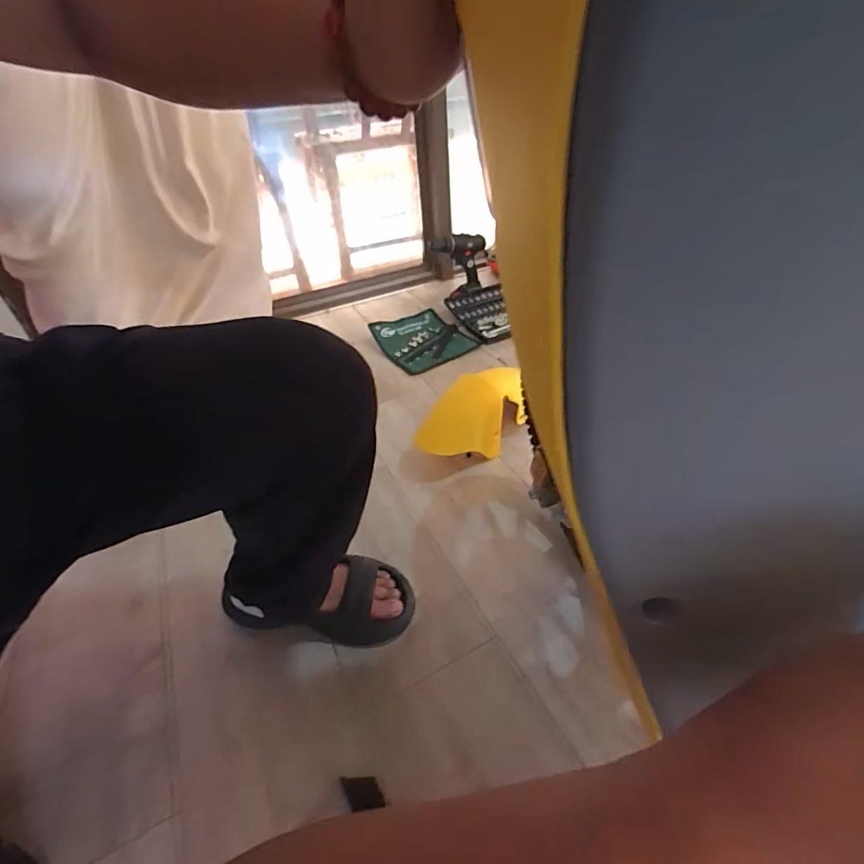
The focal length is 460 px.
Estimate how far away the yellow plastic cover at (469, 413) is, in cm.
86.5
